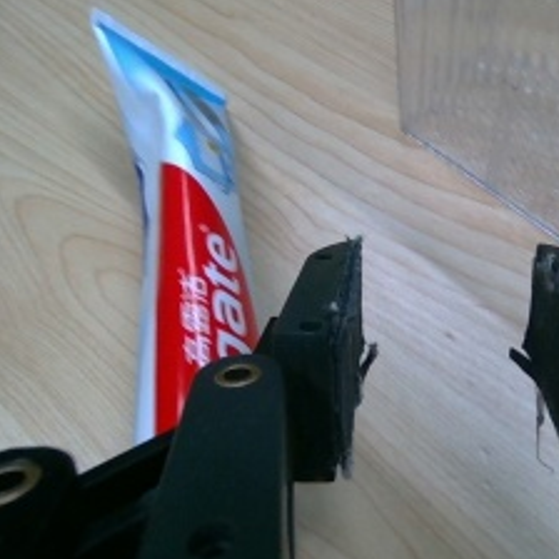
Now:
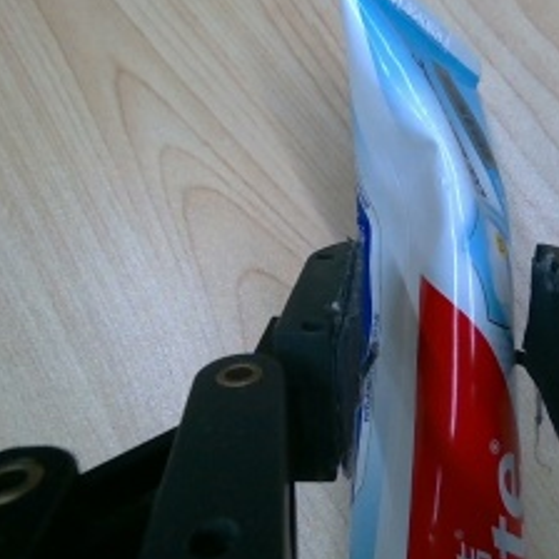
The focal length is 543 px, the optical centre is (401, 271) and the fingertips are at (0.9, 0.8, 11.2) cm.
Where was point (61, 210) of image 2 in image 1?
out of view
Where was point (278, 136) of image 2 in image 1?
[86, 156]
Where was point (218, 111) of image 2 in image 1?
[40, 150]
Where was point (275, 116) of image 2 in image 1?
[84, 146]
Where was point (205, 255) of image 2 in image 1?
[35, 234]
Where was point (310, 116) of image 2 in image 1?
[109, 141]
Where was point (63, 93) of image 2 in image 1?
out of view
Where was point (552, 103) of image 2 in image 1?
[277, 106]
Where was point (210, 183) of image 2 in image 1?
[37, 192]
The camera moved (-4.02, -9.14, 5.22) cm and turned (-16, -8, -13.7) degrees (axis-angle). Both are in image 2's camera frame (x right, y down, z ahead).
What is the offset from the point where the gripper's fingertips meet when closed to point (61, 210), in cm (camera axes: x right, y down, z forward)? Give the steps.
Same point in image 1: out of view, so can't triangulate
Depth by eye ≈ 14.6 cm
Right of the camera = (x − centre x) × depth ÷ focal length = (61 − 401) × 14.6 ÷ 543 = -9.1 cm
Down from the camera = (y − centre y) × depth ÷ focal length = (210 − 271) × 14.6 ÷ 543 = -1.6 cm
From the fingertips = (right, down, depth) − fingertips = (-9.1, -1.6, 14.6) − (0.9, 0.8, 11.2) = (-10.0, -2.4, 3.4) cm
If I closed now, would that point be between the fingertips? no
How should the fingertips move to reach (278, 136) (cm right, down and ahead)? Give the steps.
Same point in image 1: (86, 156)
Lens distortion: small
Corrected for the turn = (86, 156) rotated by (16, 8, 13.7) degrees = (205, -72)
Shift in y = -72 − 136 = -208 px
Pixels from centre = -72 − 271 = -343 px
Depth = (focal length × move down − pixels from centre × move ahead) ÷ shift = (543 × (-9.14) − (-343) × 5.22) ÷ (-208) = (-4963.02 − (-1790.46)) ÷ (-208) = -3172.56 ÷ (-208) = 15.3 cm
Right of the camera = (x − centre x) × depth ÷ focal length = (278 − 401) × 15.3 ÷ 543 = -3.5 cm
Down from the camera = (y − centre y) × depth ÷ focal length = (136 − 271) × 15.3 ÷ 543 = -3.8 cm
From the fingertips = (right, down, depth) − fingertips = (-3.5, -3.8, 15.3) − (0.9, 0.8, 11.2) = (-4.4, -4.6, 4.1) cm
If I closed now, would that point be between the fingertips? no
